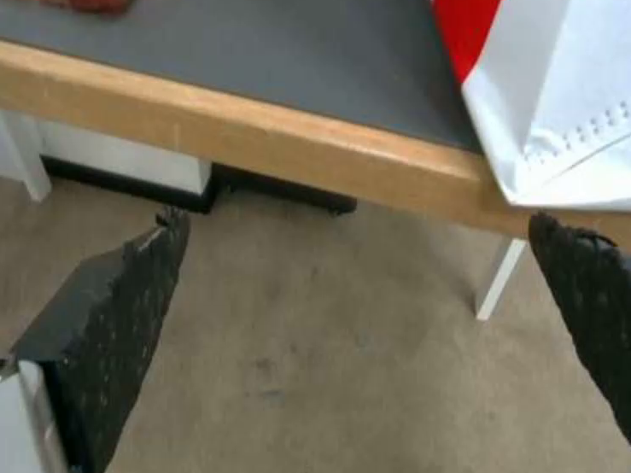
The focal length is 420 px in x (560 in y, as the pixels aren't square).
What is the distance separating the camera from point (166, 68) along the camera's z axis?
8.61 inches

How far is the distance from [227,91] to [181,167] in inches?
40.94

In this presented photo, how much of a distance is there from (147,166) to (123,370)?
48.27 inches

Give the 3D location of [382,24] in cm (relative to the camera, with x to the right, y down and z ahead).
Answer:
(4.5, -10.6, 27.3)

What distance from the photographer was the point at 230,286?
106.6cm

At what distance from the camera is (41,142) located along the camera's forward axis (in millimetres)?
1243

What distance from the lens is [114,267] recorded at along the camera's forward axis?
9.8cm

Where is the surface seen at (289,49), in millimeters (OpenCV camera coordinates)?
(-15, -82, 242)

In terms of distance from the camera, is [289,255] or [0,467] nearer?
[0,467]

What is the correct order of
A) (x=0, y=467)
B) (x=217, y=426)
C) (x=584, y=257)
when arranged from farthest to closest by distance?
(x=217, y=426) > (x=584, y=257) > (x=0, y=467)

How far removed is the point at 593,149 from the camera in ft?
0.511

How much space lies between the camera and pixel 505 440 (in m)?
0.929

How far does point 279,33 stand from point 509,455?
0.921 metres

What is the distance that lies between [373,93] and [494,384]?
939 mm

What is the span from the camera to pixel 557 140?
15.7 cm

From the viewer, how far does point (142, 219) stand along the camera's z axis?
47.11 inches

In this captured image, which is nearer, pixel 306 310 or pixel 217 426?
pixel 217 426

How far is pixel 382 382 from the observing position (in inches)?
38.19

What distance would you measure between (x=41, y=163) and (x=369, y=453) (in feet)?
3.667

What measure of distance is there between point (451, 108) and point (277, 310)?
86.1 cm

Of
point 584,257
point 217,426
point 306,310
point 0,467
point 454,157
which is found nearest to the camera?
point 0,467

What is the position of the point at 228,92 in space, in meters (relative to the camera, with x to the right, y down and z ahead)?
(-0.045, -0.056, 0.214)
